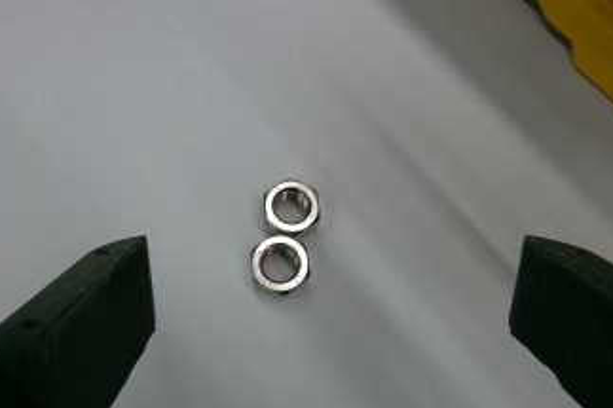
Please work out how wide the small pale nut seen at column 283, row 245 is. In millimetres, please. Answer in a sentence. From the image, the width of the small pale nut seen at column 283, row 245 is estimated at 20 mm.
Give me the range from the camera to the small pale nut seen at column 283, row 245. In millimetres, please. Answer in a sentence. The photo places the small pale nut seen at column 283, row 245 at a depth of 156 mm.
